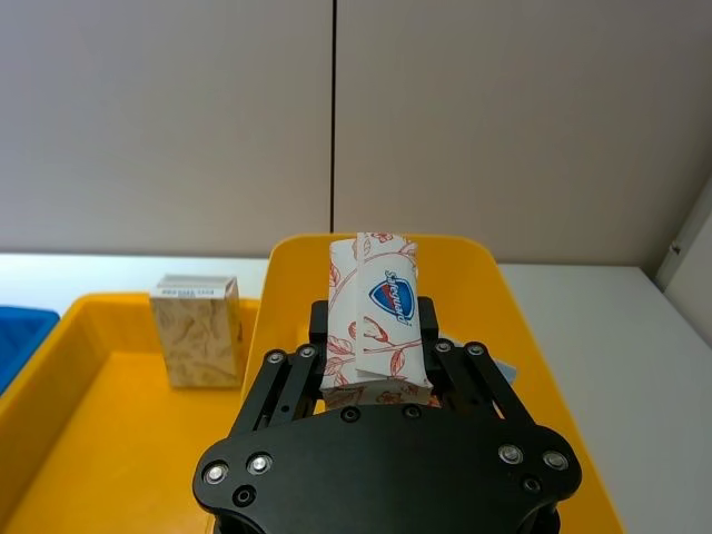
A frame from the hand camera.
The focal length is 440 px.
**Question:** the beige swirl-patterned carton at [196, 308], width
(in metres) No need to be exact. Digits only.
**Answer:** 0.07

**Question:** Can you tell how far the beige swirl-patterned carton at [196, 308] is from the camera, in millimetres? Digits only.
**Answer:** 354

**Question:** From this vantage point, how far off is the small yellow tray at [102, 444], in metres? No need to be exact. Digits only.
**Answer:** 0.35

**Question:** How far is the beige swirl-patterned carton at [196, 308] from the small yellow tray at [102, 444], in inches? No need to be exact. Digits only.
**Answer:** 5

